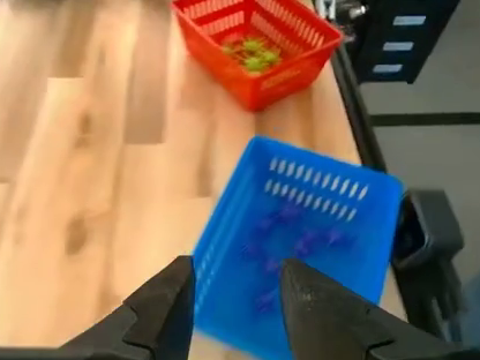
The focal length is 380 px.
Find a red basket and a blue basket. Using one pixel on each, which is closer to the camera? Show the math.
Red basket: at (279, 81), depth ≈ 36.2 cm
Blue basket: at (320, 190), depth ≈ 29.8 cm
Depths: 29.8 < 36.2
Closer to the camera: blue basket
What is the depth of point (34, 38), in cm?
46.3
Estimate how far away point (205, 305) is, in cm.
27.3
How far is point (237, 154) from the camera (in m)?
0.355
